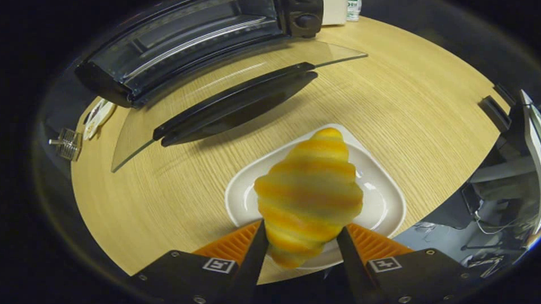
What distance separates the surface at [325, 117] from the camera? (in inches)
6.9
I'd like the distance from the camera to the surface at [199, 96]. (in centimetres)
22.4
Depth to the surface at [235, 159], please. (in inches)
7.2
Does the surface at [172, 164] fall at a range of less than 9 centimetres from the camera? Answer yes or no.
no
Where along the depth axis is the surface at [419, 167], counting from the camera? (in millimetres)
140
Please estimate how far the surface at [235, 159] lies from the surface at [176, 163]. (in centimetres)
7.8
